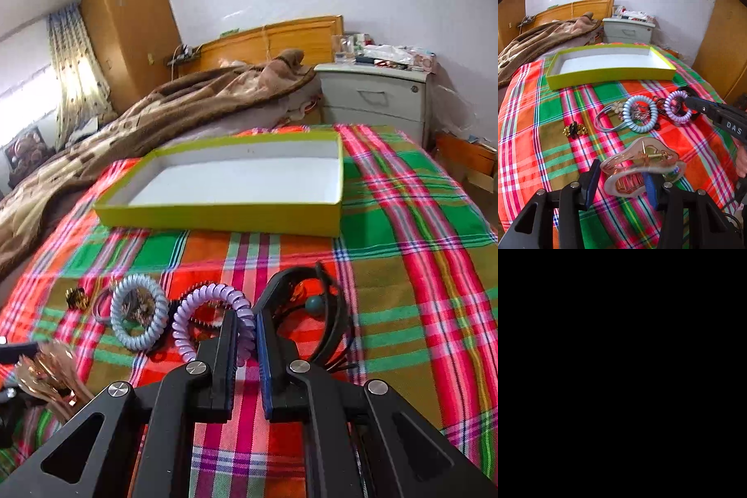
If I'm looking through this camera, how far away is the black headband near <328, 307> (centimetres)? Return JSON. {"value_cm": 12.2}
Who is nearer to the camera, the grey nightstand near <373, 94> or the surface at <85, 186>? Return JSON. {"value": "surface at <85, 186>"}
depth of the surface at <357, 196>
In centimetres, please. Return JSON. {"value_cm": 22.6}
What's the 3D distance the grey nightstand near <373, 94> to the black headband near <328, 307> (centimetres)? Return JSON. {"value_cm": 84.5}
